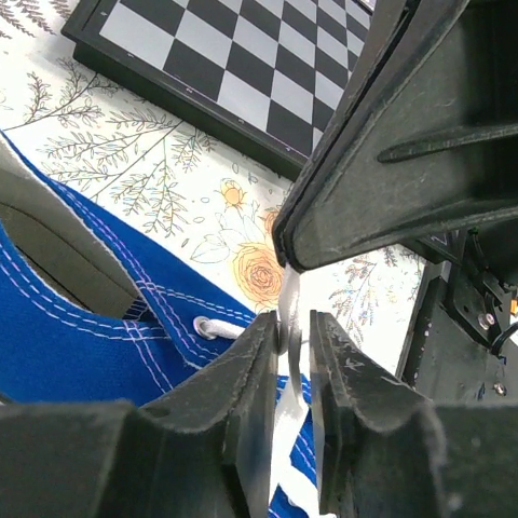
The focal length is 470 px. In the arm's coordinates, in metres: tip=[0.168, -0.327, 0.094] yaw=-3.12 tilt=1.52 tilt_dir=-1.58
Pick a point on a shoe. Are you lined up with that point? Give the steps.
Shoe: pixel (17, 299)
Going straight down, the gripper lands at: (180, 399)
Offset right in the image ≈ -0.075 m
Offset up in the image ≈ -0.004 m
Image right, in the arm's axes = (cos(yaw), sin(yaw)) = (cos(-3.12), sin(-3.12)) = (-1.000, -0.022)
Image up, in the arm's axes = (-sin(yaw), cos(yaw)) = (0.022, -1.000)
Move = offset right · image right + offset up · image up = -0.075 · (-1.000, -0.022) + (-0.004) · (0.022, -1.000) = (0.075, 0.006) m
Target = tip + move = (0.168, -0.327) + (0.075, 0.006) = (0.243, -0.321) m
Length of the move = √(0.075² + 0.006²) = 0.075 m
Lined up (within 0.02 m)? 0.075 ≥ 0.02, so no
